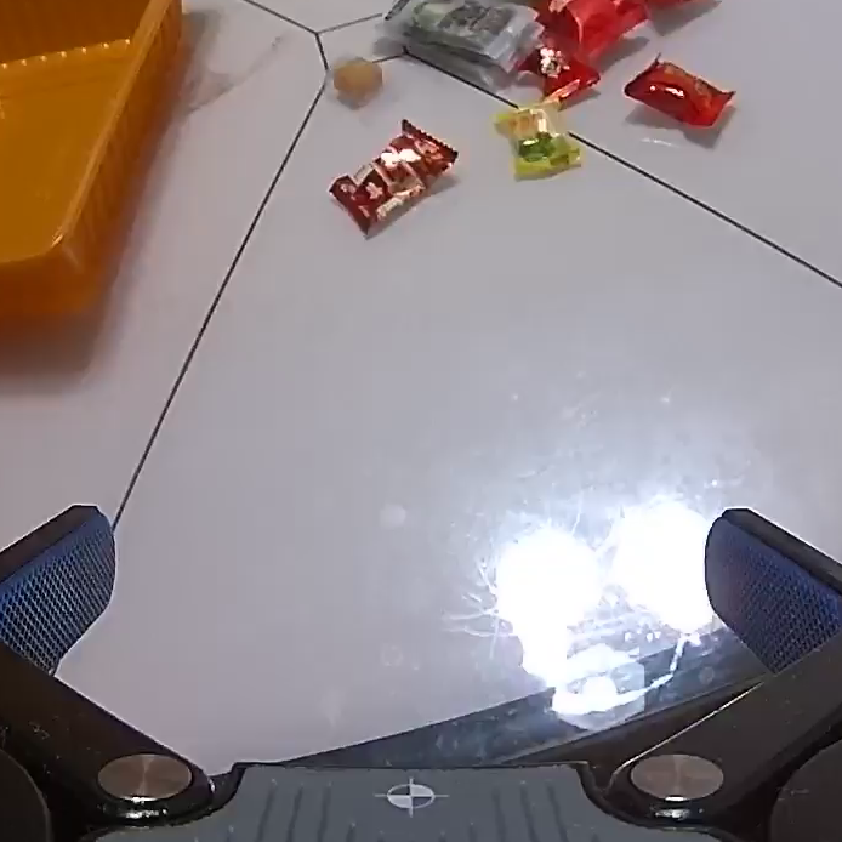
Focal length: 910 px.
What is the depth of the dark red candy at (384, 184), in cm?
43.1
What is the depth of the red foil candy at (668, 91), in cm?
43.7
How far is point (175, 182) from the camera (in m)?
0.465
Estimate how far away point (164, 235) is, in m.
0.442
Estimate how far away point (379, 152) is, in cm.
44.9
